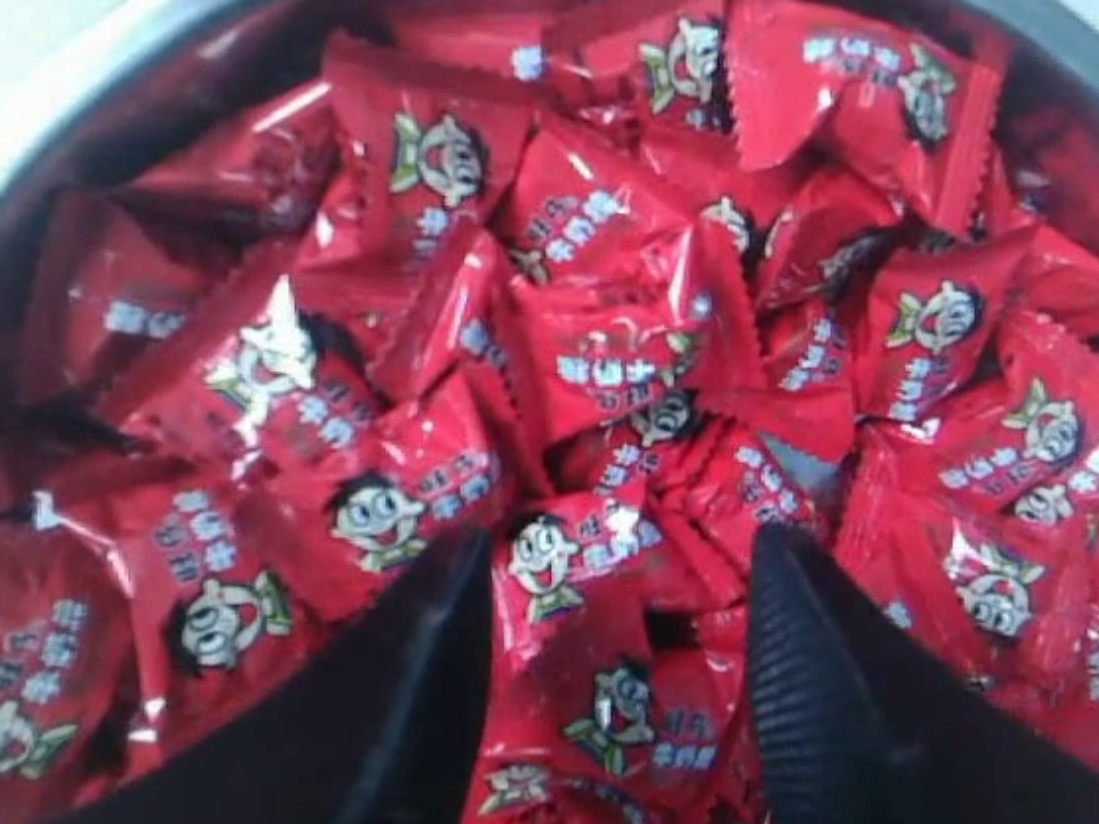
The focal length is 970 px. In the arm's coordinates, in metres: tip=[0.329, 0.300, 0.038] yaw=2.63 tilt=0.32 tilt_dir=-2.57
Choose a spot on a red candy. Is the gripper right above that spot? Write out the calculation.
Red candy: pixel (933, 305)
Spot straight below the gripper: (592, 525)
Gap right in the image ~ 0.055 m
Gap up in the image ~ 0.035 m
Image right, in the arm's axes = (cos(yaw), sin(yaw)) = (cos(2.63), sin(2.63)) = (-0.872, 0.490)
Image up, in the arm's axes = (-sin(yaw), cos(yaw)) = (-0.490, -0.872)
Move = gap right * image right + gap up * image up = 0.055 * (-0.872, 0.490) + 0.035 * (-0.490, -0.872) = (-0.065, -0.004) m
Goal = tip + move = (0.329, 0.300) + (-0.065, -0.004) = (0.264, 0.296) m
Distance to move = sqrt((-0.065)**2 + (-0.004)**2) = 0.065 m
Lined up (within 0.02 m)? 0.065 >= 0.02, so no
